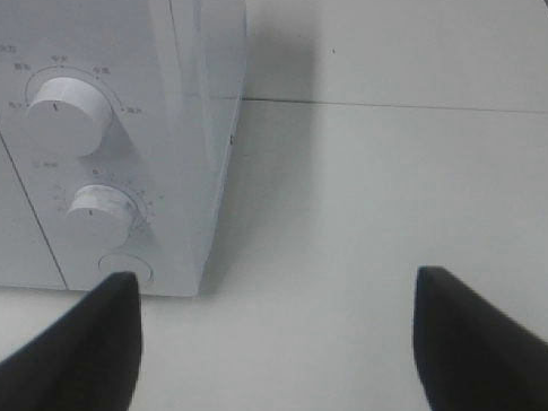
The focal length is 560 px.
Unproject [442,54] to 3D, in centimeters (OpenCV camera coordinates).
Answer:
(19.2, -17.2, 63.4)

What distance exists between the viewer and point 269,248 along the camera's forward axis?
17.64 inches

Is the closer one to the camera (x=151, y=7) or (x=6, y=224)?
(x=151, y=7)

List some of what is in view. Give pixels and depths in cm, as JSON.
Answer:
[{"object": "round button", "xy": [125, 262], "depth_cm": 37.5}]

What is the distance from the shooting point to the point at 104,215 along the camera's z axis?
0.31 meters

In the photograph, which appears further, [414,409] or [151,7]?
[414,409]

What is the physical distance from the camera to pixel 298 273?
433 mm

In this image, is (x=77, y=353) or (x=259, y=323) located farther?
(x=259, y=323)

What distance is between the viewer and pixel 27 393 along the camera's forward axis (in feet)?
0.24

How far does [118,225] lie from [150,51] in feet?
0.36

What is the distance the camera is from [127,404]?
0.11 m

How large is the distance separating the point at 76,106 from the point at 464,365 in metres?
0.22

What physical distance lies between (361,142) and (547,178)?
0.543ft

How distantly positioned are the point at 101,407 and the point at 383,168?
44.0 cm

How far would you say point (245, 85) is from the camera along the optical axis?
23.35 inches

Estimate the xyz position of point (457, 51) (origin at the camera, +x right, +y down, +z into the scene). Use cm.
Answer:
(21.0, -17.7, 64.0)

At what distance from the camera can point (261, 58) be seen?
628mm

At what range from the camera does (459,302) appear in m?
0.10
